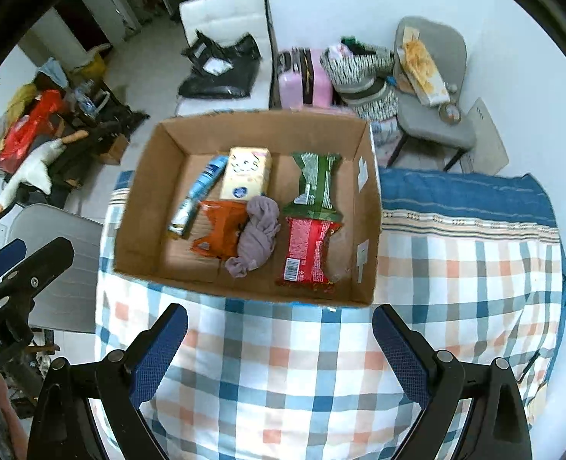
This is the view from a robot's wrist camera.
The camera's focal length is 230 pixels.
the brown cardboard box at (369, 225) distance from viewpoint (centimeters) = 27.4
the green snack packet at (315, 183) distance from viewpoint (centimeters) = 31.5
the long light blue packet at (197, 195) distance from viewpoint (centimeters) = 35.8
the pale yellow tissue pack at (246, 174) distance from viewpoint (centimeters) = 33.8
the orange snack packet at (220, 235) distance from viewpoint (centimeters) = 30.7
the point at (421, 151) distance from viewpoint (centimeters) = 112.0
